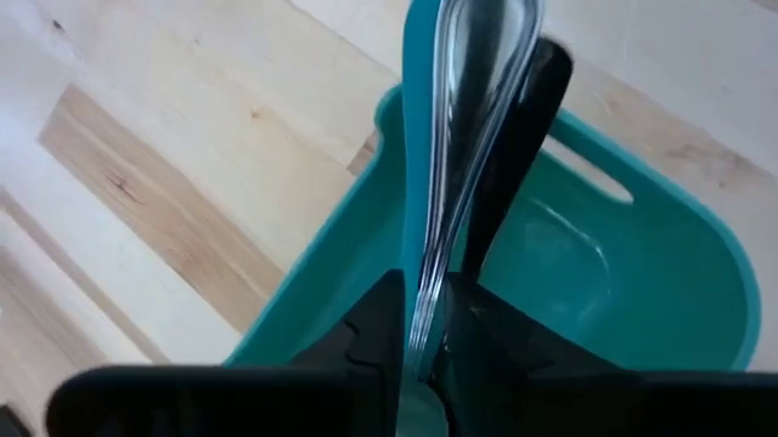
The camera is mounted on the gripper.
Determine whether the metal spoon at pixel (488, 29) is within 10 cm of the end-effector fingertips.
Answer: Yep
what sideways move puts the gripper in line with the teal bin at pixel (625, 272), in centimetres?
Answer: 7.2 cm right
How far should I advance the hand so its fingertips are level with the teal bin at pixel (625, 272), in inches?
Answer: 1.1 in
